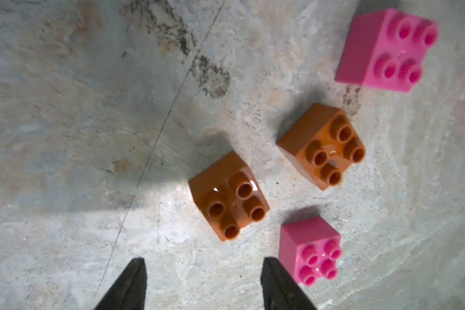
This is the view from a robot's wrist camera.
In which horizontal direction in the image should the gripper be moved to increase its clearance from the pink brick at 392,37?
A. right
B. left
B
Consider the pink brick at 392,37. Is the orange lego brick at 226,192 to its right or its left in the image?
A. right
B. left
B
To bring the pink brick at 392,37 over to the orange lego brick at 226,192, does the robot need to move it down or up in the image?
A. up
B. down
B
Will the fingertips go beyond the pink brick at 392,37 if the gripper is pushed forward 0.091 meters?
A. No
B. Yes
B
